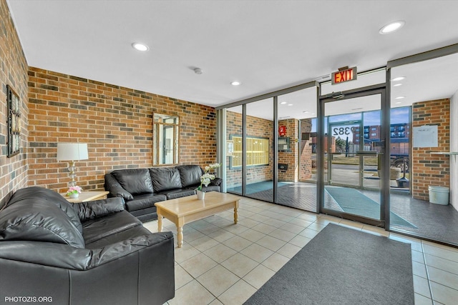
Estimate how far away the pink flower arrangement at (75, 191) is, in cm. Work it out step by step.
Opposite edges: (66, 192), (82, 189)
Actual size: about 22.5 cm
Size in the image = sqrt((82 - 66)^2 + (192 - 189)^2) = 16 px
Focal length: about 190 px
Depth = focal length * actual size / size in the image = 190 * 22.5 / 16 = 267.2 cm
